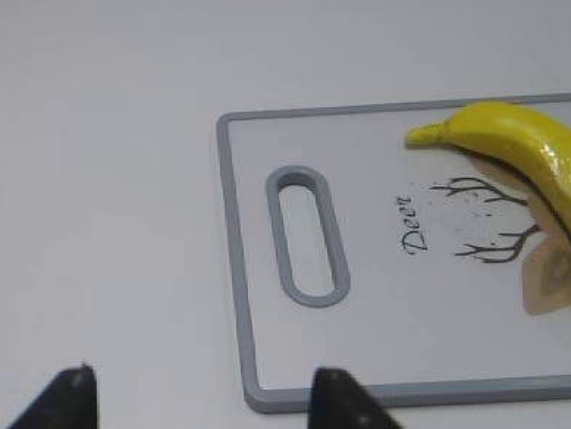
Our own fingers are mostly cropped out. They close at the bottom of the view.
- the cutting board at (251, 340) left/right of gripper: Right
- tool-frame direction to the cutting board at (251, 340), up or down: Down
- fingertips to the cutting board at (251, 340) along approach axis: 25 cm
